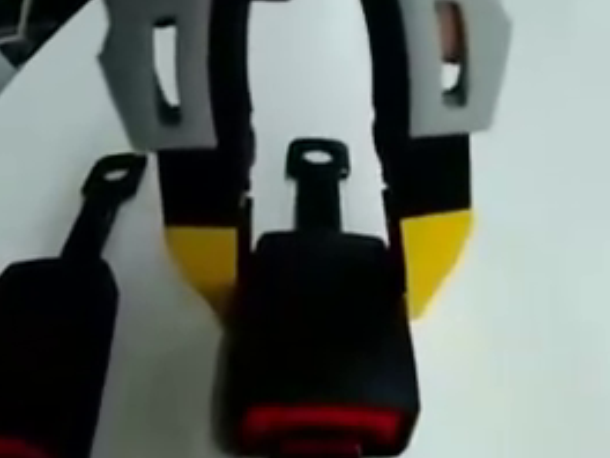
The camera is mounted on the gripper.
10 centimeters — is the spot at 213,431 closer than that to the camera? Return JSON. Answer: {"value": false}
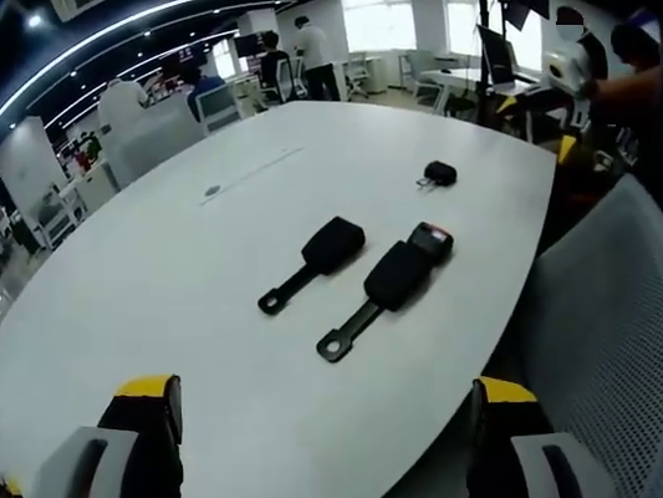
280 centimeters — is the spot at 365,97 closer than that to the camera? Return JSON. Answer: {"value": false}
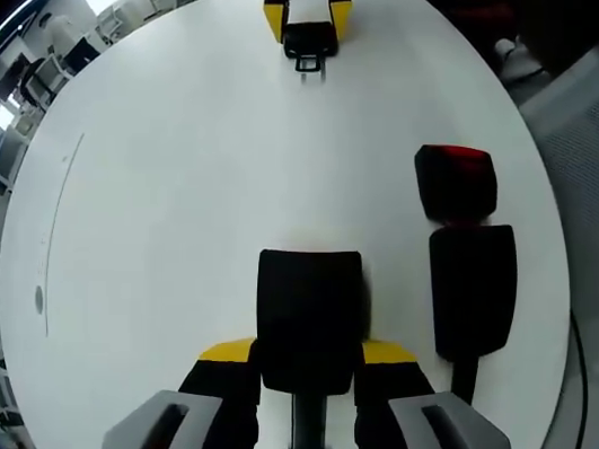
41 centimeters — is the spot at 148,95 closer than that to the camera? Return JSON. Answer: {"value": true}
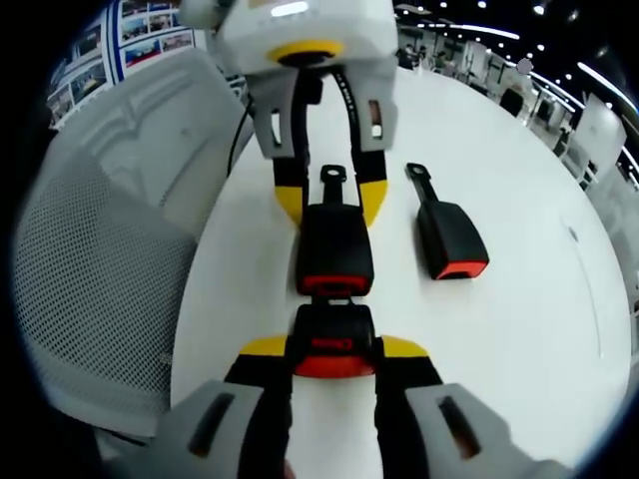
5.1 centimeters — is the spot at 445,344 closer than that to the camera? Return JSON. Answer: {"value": false}
